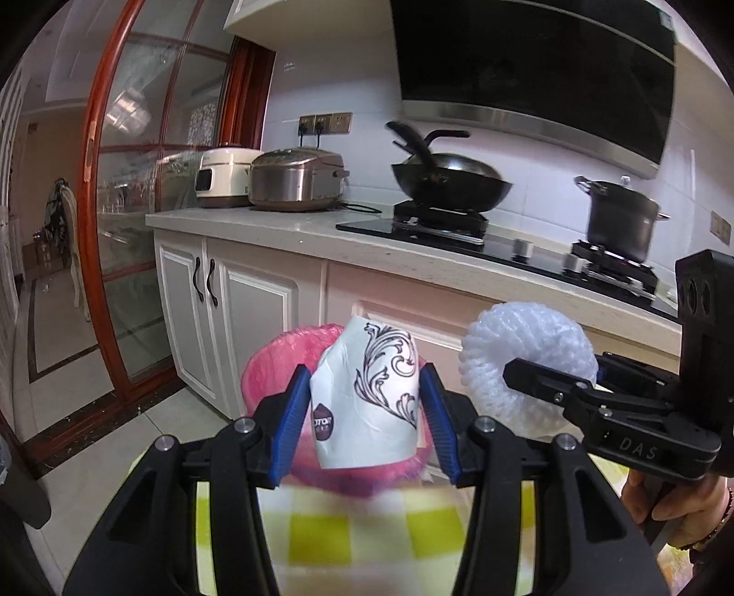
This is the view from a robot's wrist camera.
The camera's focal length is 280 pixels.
Query: Tell me how far into the scene the surface at (346, 368) sits, measured from the camera. No need to be exact.
Result: Approx. 10cm.
Query: How far is the surface at (135, 213) from where the picture was taken? No need to be exact.
Result: Approx. 81cm.
Query: Which one is less deep in the scene, the surface at (371, 387) or the surface at (260, 342)?
Result: The surface at (371, 387).
Query: The surface at (282, 364) vs the surface at (191, 396): is the first one nearer the camera?
Result: Yes.
Query: Please verify whether the lens is less than 100cm from the surface at (237, 328).
Result: Yes.
